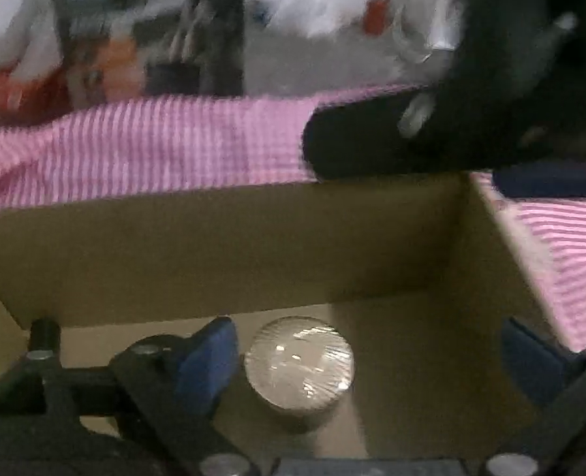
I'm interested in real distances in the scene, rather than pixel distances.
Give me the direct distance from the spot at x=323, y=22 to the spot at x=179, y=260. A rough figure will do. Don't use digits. one hundred fifty-one centimetres
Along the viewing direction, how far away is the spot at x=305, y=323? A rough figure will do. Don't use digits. twenty-eight centimetres
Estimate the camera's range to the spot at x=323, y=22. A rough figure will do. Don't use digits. one hundred fifty-eight centimetres
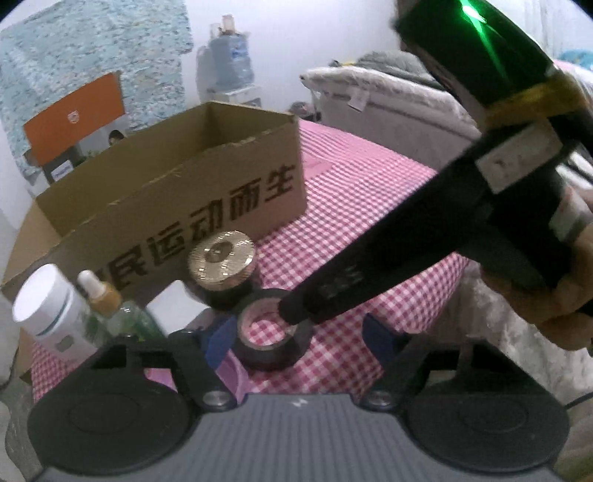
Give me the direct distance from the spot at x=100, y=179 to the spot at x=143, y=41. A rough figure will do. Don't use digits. one hundred sixty-three centimetres
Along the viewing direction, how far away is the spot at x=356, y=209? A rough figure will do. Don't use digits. thirty centimetres
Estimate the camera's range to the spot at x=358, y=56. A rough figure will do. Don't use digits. two hundred twelve centimetres
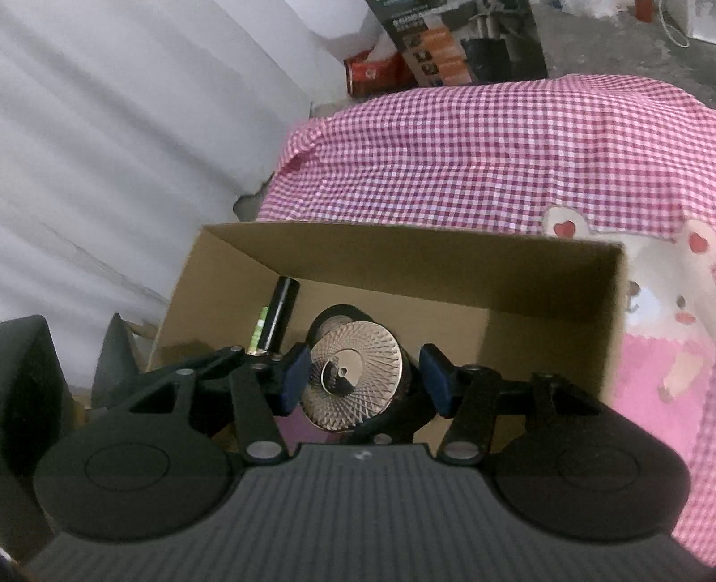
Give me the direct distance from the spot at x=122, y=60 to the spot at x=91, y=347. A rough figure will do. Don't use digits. one hundred two centimetres
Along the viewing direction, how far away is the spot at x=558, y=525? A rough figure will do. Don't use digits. three centimetres
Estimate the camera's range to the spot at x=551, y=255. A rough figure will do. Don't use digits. sixteen centimetres
